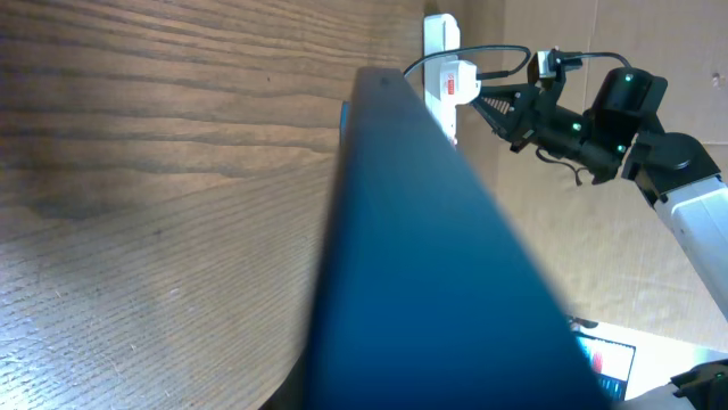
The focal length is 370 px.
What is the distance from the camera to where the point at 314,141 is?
0.978ft

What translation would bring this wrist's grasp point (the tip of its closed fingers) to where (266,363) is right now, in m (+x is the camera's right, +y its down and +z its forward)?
(-0.075, 0.086, 0.183)

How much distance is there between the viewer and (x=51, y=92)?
15.1 centimetres

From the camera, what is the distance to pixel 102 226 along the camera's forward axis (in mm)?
173

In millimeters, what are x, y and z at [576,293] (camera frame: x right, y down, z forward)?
(488, 204, 857)

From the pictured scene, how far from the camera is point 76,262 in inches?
6.51

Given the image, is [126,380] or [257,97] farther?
[257,97]

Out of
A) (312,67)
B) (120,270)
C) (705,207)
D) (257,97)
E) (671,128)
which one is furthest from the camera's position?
(671,128)

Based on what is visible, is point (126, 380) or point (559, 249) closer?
point (126, 380)

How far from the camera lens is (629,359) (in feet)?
8.021

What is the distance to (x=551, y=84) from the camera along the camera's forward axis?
48.1 cm

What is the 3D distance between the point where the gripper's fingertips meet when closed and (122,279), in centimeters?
14.9

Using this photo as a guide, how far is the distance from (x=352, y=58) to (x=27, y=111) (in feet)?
0.786

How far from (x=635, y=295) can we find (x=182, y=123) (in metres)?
0.931

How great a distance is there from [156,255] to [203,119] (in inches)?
3.16

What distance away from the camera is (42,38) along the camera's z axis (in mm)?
147

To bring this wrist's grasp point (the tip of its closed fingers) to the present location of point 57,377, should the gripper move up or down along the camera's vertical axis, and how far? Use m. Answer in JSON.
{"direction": "down", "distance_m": 0.043}

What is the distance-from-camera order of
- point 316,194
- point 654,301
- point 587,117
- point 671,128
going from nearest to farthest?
point 316,194 → point 587,117 → point 671,128 → point 654,301

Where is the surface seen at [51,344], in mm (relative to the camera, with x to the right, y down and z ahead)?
(-139, 61, 161)

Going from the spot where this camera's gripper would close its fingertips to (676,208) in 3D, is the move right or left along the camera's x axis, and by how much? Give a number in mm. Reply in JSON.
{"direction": "right", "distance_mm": 332}

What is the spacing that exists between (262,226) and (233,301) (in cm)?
5.3

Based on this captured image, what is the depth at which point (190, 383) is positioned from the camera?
223 millimetres

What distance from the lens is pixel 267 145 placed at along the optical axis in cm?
25.5

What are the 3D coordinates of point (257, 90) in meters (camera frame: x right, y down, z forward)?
(-0.072, -0.076, 0.243)

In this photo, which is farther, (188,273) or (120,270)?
(188,273)

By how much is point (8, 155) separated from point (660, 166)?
0.533 metres
